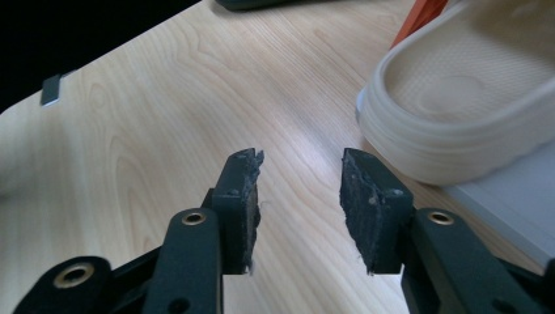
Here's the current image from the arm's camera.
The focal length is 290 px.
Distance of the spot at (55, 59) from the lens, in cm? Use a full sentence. In this image, the depth of the spot at (55, 59) is roughly 35.2 cm.
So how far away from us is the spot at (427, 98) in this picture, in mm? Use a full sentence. In camera coordinates, the spot at (427, 98) has a depth of 168 mm.
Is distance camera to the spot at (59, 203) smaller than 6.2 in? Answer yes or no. No.
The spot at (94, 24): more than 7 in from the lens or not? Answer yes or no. Yes.
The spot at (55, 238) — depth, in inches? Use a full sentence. Relative to the camera, the spot at (55, 238) sits at a depth of 8.9 in.
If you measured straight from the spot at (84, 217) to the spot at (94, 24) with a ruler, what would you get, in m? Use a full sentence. Measured point to point, the spot at (84, 217) and the spot at (94, 24) are 0.265 m apart.
